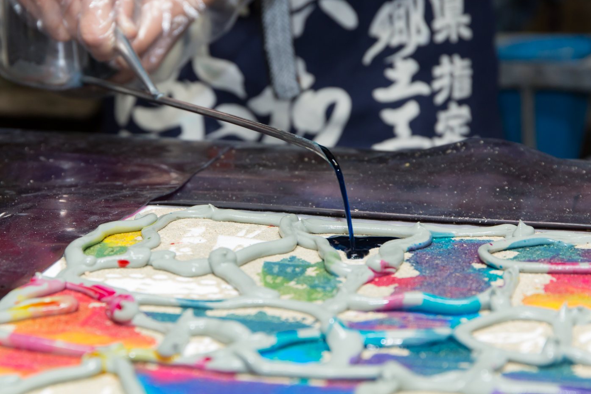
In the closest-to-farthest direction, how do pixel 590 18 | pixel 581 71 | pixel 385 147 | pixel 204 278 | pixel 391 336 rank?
pixel 391 336
pixel 204 278
pixel 385 147
pixel 581 71
pixel 590 18

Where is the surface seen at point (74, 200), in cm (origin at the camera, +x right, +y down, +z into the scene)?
(-29, 0, 104)

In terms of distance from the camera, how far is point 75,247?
862 millimetres

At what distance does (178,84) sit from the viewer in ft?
4.91

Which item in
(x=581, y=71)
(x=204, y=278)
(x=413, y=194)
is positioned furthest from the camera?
(x=581, y=71)

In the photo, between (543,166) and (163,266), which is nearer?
(163,266)

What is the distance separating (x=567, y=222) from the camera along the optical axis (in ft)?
3.17

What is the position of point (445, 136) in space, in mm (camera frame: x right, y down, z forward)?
(269, -109, 1449)

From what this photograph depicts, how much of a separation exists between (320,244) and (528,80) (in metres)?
1.75

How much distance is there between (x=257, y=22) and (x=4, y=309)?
0.86 metres

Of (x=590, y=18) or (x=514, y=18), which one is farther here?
(x=590, y=18)

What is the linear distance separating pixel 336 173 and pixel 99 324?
0.35 metres

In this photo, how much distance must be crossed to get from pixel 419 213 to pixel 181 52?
1.88 ft

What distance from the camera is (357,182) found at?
111 cm

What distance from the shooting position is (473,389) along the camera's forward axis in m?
0.61

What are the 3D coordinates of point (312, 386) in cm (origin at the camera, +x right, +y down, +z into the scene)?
(1, 15, 63)

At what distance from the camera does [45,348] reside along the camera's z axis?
0.67 metres

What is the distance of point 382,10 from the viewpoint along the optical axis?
1.43m

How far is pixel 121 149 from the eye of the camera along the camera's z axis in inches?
50.6

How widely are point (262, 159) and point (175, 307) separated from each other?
0.50m

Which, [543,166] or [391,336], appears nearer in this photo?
[391,336]

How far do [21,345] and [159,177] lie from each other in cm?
49

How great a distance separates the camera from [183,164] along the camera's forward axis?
1203 millimetres
